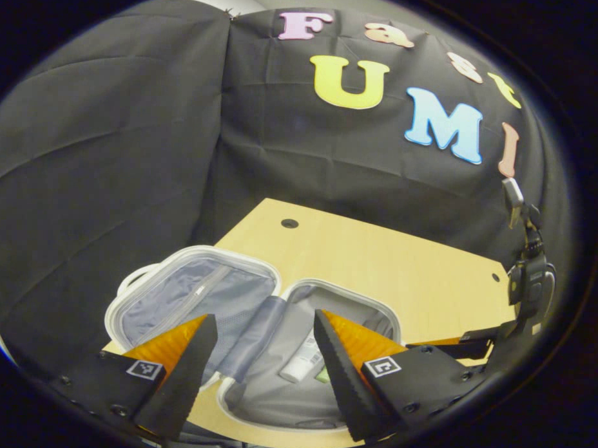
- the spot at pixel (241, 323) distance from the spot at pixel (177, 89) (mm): 1103
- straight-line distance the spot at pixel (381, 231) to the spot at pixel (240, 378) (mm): 729
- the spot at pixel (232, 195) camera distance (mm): 1161
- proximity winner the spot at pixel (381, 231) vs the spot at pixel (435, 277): spot at pixel (435, 277)
